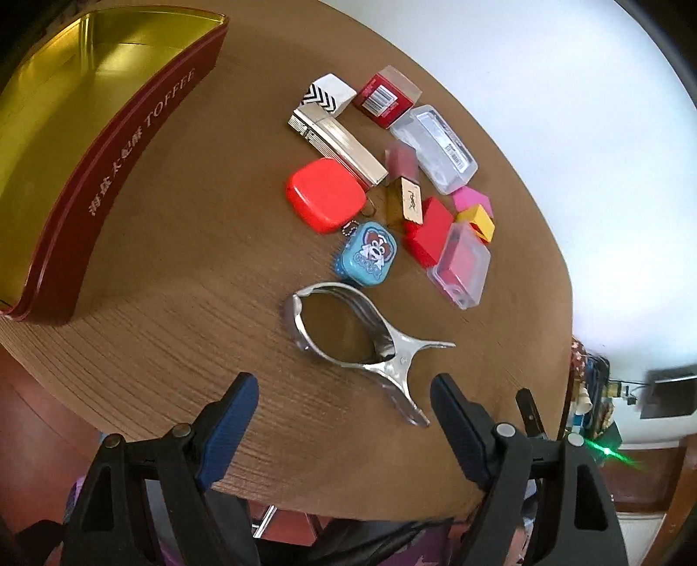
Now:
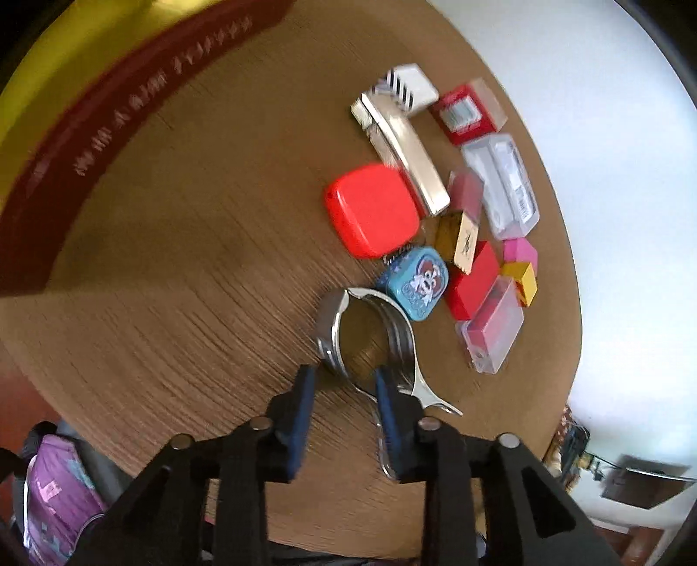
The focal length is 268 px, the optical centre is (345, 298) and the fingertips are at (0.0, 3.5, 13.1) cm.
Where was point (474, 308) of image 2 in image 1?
[438, 254]
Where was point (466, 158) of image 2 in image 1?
[396, 134]
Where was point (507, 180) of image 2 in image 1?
[437, 142]
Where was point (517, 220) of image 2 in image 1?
[457, 173]
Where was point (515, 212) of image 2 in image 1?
[453, 167]
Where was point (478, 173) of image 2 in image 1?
[410, 144]
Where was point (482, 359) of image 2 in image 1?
[462, 296]
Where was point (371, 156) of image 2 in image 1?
[313, 153]
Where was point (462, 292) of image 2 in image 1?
[421, 241]
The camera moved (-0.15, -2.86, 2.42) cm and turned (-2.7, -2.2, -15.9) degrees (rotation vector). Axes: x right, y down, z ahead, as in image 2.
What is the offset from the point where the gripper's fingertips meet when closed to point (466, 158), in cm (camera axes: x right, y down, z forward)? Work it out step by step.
In image 1: (396, 134)
Lens distortion: large, but it has little effect on this depth
With the camera's turn undone = (396, 134) rotated by (2.7, 2.2, 15.9) degrees = (455, 137)
Shift in y = 137 - 158 = -21 px
Pixels from centre = 137 - 298 = -161 px
Depth = (focal length * move down - pixels from centre * move ahead) / shift = (268 * (-2.86) - (-161) * 2.42) / (-21) = (-766.48 - (-389.62)) / (-21) = -376.86 / (-21) = 17.9 cm
Right of the camera: about 9.8 cm
Down from the camera: about -11.3 cm
Offset = (right, down, depth) - fingertips = (9.8, -11.3, 17.9) - (0.0, 3.5, 13.1) = (9.8, -14.8, 4.8) cm
Would the fingertips close on that exact spot? no
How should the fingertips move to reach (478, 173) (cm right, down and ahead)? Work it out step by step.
In image 1: (410, 144)
Lens distortion: large, but it has little effect on this depth
With the camera's turn undone = (410, 144) rotated by (2.7, 2.2, 15.9) degrees = (466, 151)
Shift in y = 151 - 173 = -22 px
Pixels from centre = 151 - 298 = -147 px
Depth = (focal length * move down - pixels from centre * move ahead) / shift = (268 * (-2.86) - (-147) * 2.42) / (-22) = (-766.48 - (-355.74)) / (-22) = -410.74 / (-22) = 18.7 cm
Right of the camera: about 11.3 cm
Down from the camera: about -10.5 cm
Offset = (right, down, depth) - fingertips = (11.3, -10.5, 18.7) - (0.0, 3.5, 13.1) = (11.3, -14.0, 5.6) cm
Would the fingertips close on that exact spot? no
